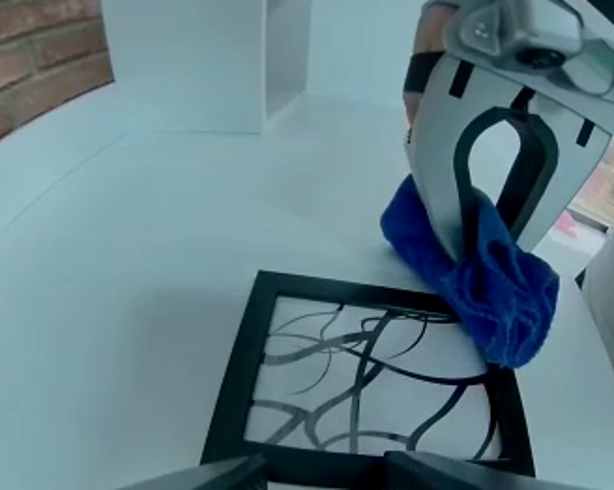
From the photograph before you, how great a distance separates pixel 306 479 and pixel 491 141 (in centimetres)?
60.6

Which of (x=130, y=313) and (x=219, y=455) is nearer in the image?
(x=219, y=455)

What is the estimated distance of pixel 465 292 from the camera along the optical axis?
0.391 feet

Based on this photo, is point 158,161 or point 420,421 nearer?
point 420,421

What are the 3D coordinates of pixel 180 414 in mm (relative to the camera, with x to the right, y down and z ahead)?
(-59, 74, 106)

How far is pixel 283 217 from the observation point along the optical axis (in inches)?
8.89

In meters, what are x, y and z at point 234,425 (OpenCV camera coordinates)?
(-0.032, 0.075, 0.101)

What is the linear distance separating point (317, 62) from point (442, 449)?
2.091ft

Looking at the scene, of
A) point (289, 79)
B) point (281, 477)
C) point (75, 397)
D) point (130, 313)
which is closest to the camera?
point (281, 477)

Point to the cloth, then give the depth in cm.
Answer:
(497, 281), 11.0 cm

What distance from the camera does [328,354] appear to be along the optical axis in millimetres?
133

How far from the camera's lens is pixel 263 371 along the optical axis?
0.405ft

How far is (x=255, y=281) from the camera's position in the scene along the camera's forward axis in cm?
16.6

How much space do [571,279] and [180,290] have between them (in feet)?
1.062

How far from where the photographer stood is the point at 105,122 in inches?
13.93

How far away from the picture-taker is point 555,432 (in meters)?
0.100

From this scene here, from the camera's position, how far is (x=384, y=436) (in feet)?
0.332

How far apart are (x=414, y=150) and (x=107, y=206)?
254 millimetres
